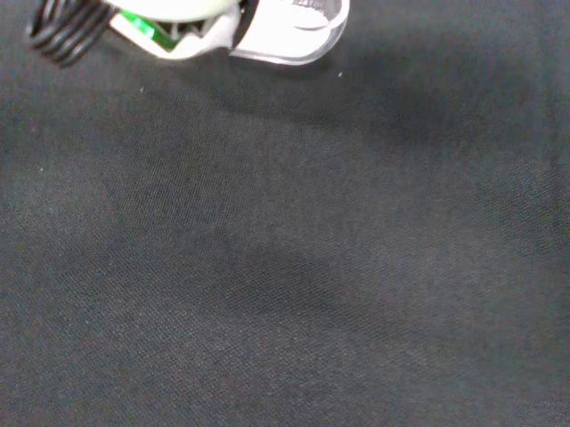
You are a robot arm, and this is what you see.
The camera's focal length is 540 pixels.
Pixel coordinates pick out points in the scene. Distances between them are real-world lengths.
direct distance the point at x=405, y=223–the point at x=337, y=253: 2.1 cm
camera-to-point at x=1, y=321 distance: 14.1 cm
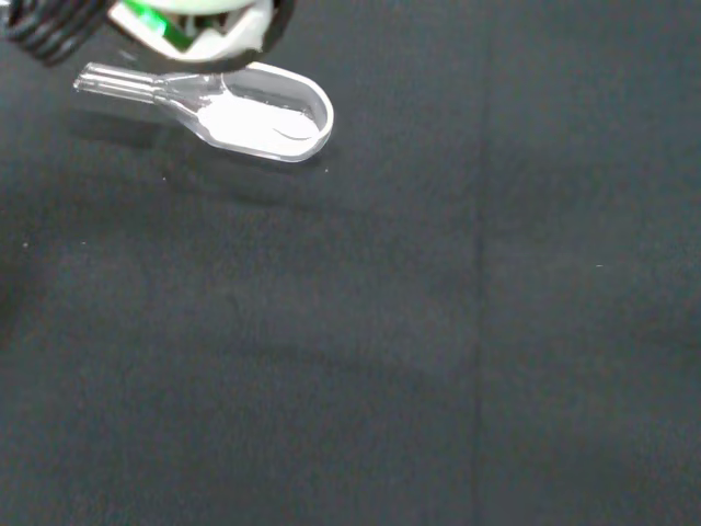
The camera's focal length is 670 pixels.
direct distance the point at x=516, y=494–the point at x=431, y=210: 11.1 cm
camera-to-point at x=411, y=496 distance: 21.3 cm
